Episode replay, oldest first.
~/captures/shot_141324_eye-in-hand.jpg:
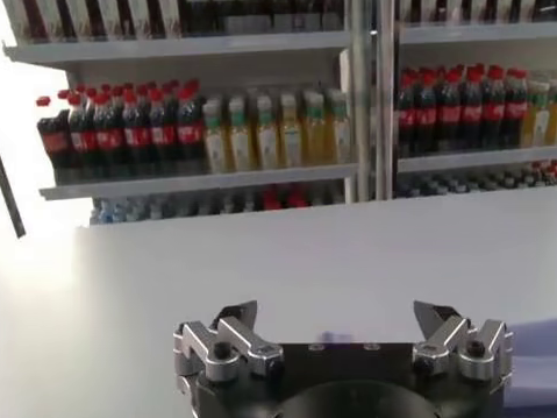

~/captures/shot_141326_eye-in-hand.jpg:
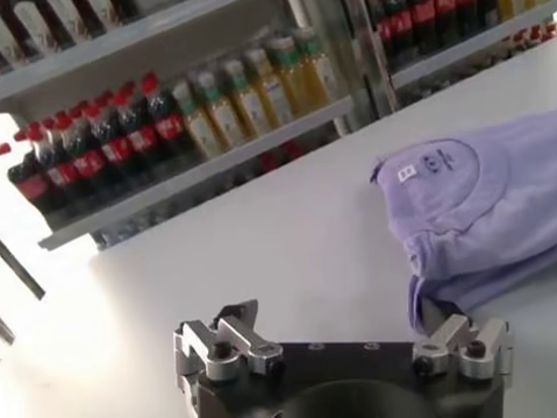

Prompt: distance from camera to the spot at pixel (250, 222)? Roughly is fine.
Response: 433 mm.

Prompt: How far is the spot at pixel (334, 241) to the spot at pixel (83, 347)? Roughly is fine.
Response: 245 mm.

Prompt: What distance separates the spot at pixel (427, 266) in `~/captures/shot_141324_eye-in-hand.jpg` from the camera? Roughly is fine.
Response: 412 mm.

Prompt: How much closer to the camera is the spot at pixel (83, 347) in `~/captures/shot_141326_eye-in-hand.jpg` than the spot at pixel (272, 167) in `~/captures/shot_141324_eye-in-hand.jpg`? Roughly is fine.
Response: 773 mm.

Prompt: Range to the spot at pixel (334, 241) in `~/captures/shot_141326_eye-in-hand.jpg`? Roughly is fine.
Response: 337 mm.

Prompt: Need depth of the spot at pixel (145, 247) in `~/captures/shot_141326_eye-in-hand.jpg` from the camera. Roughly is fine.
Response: 494 mm.

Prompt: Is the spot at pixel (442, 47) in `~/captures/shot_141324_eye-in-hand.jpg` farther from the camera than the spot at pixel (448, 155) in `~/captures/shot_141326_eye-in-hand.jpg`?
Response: Yes.

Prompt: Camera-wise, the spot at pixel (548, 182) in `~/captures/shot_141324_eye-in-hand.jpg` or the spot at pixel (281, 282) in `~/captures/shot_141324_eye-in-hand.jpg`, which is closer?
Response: The spot at pixel (281, 282) in `~/captures/shot_141324_eye-in-hand.jpg`.

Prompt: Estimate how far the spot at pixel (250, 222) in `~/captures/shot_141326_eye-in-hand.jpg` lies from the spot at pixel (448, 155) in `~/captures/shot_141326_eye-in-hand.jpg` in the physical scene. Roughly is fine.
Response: 229 mm.

